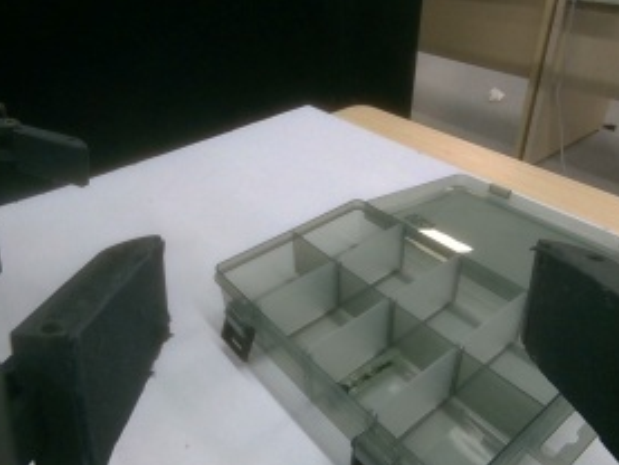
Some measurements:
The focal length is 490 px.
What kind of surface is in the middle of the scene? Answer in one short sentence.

It is a wooden table mostly covered with a white sheet.

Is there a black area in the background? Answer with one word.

Yes

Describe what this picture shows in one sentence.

A see-through grey plastic organizer with divided compartments sits open on a white-covered table, with dark gripper fingers at the sides of the view.

Find the distance between the box near (410, 320) and the camera. Answer in centimetres. A rough figure will do.

approximately 28 cm

